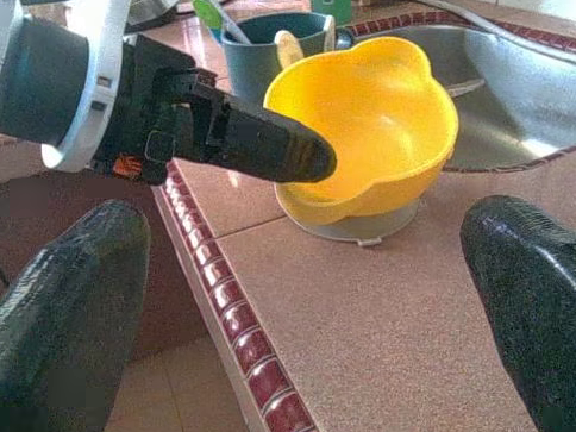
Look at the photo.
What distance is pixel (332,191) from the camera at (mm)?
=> 274 mm.
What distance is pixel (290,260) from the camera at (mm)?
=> 265 mm.
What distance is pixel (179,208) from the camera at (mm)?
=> 319 mm.
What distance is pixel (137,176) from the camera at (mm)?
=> 199 mm.
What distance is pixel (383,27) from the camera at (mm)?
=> 687 mm.
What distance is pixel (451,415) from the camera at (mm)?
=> 186 mm.
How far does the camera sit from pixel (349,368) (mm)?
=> 206 mm.
